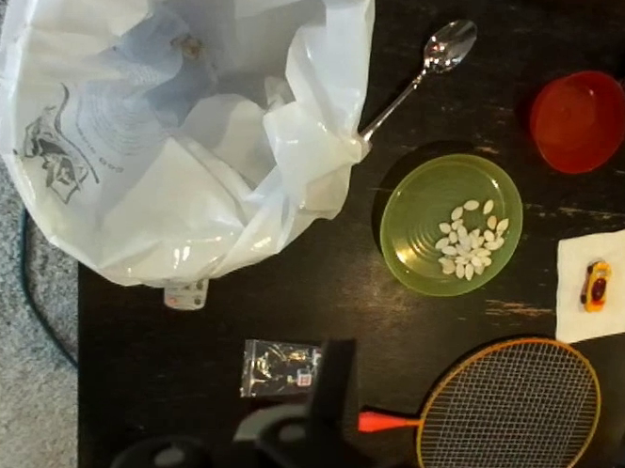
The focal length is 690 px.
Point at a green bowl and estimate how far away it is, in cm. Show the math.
Position in the image: (459, 179)
Opposite edges: (450, 154), (450, 295)
Span in pixels = 295 - 154 = 141 px
True span ~ 18.6 cm
Distance = focal length * true span / span in pixels = 690 * 18.6 / 141 = 91.0 cm
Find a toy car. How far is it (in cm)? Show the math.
Position in the image: (597, 270)
Opposite edges: (590, 311), (600, 260)
Span in pixels = sqrt((600 - 590)**2 + (311 - 260)**2) = 52 px
True span ~ 7.5 cm
Distance = focal length * true span / span in pixels = 690 * 7.5 / 52 = 99.5 cm
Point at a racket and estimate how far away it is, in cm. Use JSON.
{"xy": [505, 423], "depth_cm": 103.0}
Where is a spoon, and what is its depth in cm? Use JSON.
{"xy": [446, 47], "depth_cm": 77.0}
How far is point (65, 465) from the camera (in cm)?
134.3
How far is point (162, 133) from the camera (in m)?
0.56
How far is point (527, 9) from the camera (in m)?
0.79
